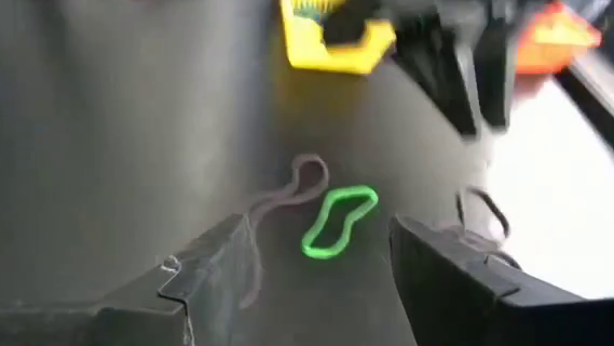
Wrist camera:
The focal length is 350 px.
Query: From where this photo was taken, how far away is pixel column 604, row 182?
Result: Approximately 374mm
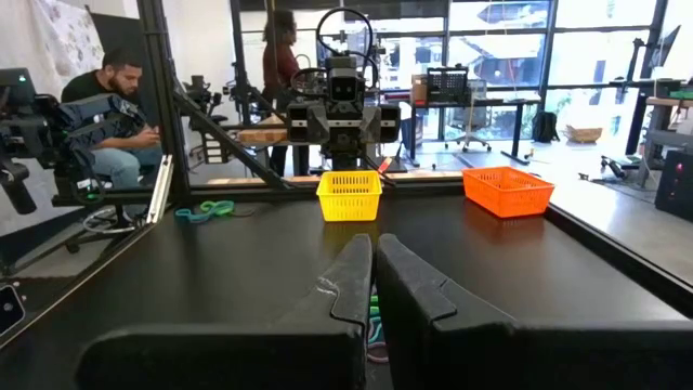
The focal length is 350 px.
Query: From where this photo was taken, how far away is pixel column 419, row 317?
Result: Approximately 66mm
